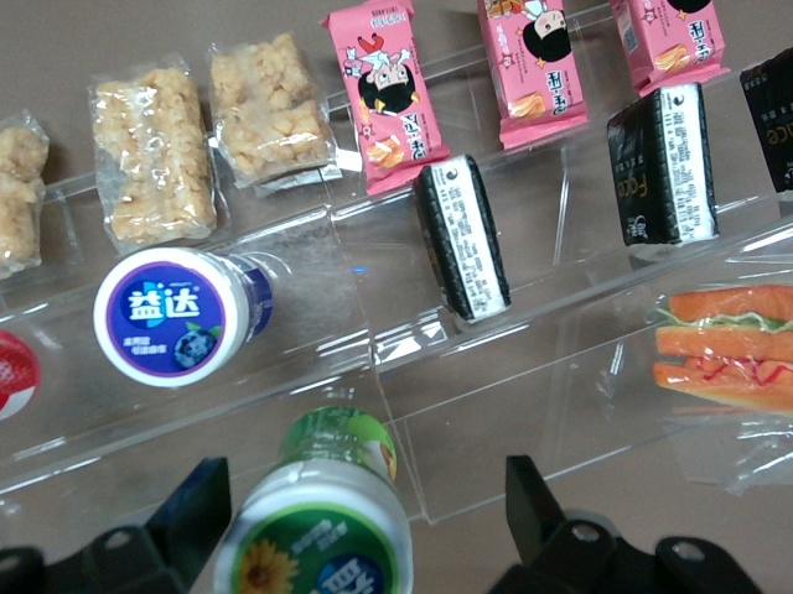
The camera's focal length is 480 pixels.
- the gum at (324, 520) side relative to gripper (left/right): Left.
